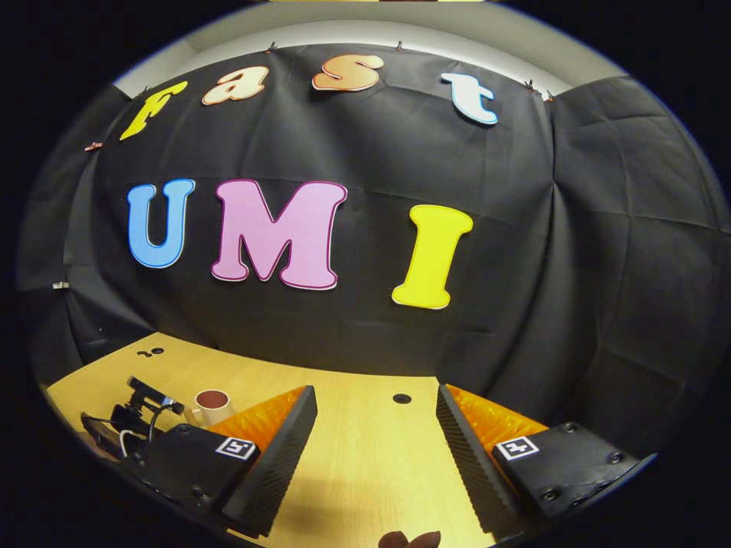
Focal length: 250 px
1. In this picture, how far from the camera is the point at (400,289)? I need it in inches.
25.0 in.
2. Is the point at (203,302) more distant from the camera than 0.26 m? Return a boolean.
True
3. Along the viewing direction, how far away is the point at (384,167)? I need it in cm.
56.6 cm.
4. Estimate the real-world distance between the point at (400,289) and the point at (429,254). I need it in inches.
5.0 in.
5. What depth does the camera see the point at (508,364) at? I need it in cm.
66.7 cm.
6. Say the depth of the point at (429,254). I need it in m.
0.614 m.
